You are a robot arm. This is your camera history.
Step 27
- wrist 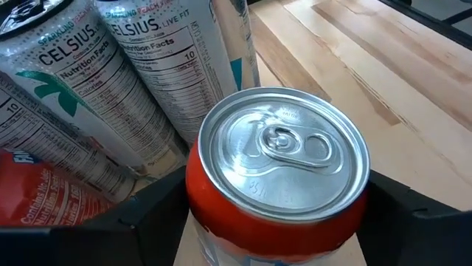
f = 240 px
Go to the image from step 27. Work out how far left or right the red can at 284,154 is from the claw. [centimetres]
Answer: 0.5 to the right
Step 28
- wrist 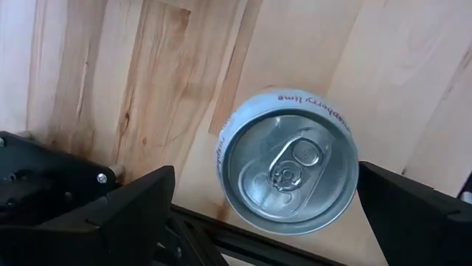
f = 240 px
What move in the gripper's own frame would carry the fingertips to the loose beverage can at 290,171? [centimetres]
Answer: 1.1 to the right, then 0.9 up, then 1.1 back
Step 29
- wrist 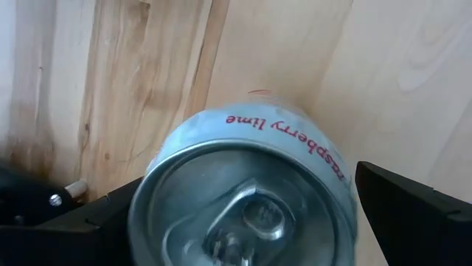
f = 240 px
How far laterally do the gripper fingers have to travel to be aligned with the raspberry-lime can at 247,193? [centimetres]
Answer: 0.7 to the left
